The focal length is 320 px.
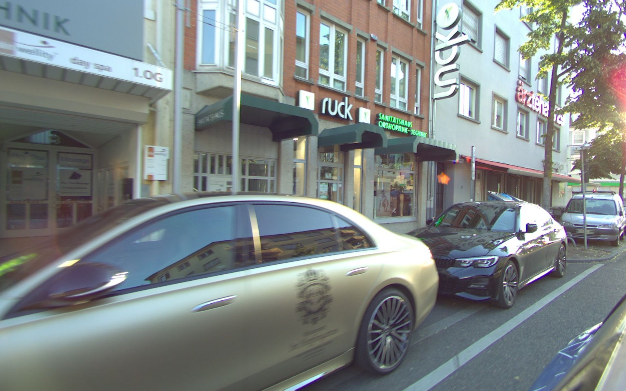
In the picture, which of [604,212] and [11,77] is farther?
[604,212]

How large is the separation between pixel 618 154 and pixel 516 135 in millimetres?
7372

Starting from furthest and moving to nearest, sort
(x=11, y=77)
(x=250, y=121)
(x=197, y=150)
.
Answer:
(x=250, y=121) > (x=197, y=150) > (x=11, y=77)

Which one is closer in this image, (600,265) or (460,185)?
(600,265)

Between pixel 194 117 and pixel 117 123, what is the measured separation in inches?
50.8

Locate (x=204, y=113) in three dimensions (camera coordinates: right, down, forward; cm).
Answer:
(-190, -137, 588)

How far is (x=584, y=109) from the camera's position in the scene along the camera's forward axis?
26.0ft

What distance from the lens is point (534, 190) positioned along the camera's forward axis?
19.9 metres

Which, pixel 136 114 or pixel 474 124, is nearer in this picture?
pixel 136 114

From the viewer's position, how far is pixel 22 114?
4.93 metres

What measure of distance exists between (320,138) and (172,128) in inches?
140

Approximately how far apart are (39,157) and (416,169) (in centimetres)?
1147

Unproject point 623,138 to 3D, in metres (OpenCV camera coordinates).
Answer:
(18.91, -3.05, 19.43)

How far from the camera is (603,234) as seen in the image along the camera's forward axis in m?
10.7

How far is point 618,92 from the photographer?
733 cm

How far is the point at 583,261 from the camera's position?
7742 millimetres

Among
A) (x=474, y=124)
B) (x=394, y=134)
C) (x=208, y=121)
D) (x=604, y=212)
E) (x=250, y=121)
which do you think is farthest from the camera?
(x=474, y=124)

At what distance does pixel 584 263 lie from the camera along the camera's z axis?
7.46 meters

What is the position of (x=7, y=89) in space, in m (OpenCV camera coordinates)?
(-3.92, -1.28, 4.21)

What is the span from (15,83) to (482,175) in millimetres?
16085

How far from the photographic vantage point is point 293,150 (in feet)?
25.1

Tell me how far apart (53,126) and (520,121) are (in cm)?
2055

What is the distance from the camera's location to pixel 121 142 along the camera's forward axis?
6.93m
